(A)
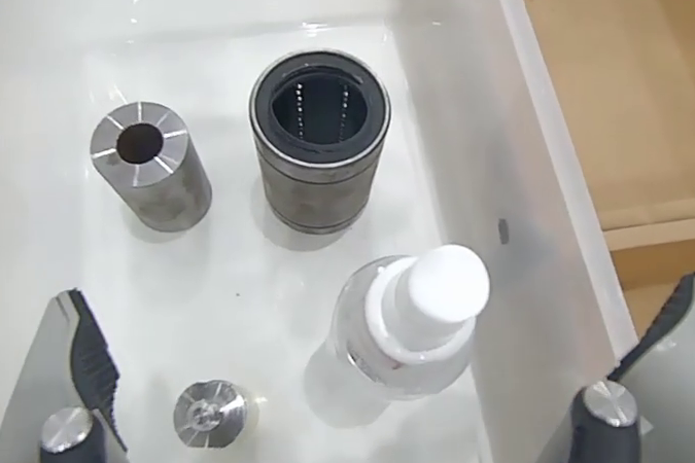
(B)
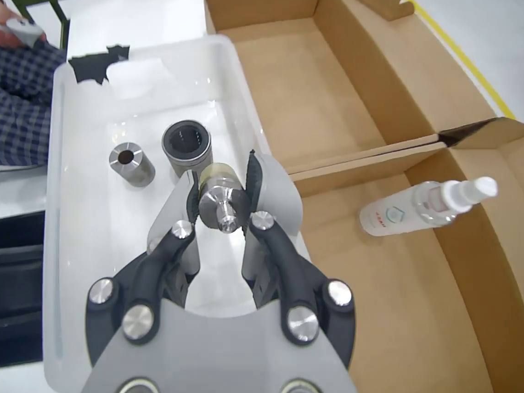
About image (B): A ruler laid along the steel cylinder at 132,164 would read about 0.058 metres.
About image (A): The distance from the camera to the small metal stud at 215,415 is 0.166 metres.
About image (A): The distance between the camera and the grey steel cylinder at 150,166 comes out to 0.189 metres.
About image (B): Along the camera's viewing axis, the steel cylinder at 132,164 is 0.240 metres out.
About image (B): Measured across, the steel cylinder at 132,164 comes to 0.036 metres.
